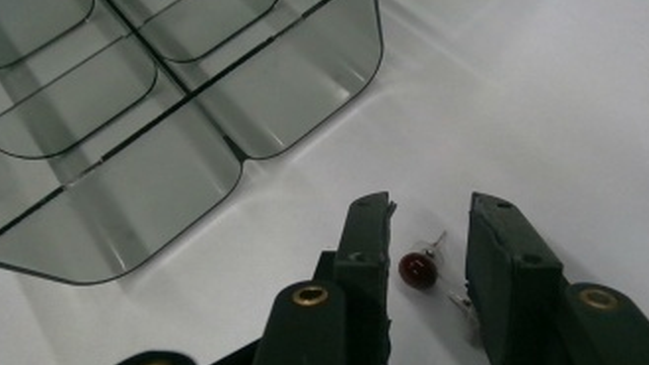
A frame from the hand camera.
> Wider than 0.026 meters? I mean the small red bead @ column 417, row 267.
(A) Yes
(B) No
(B) No
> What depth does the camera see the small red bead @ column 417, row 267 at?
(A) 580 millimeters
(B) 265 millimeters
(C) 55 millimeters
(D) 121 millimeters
(D) 121 millimeters
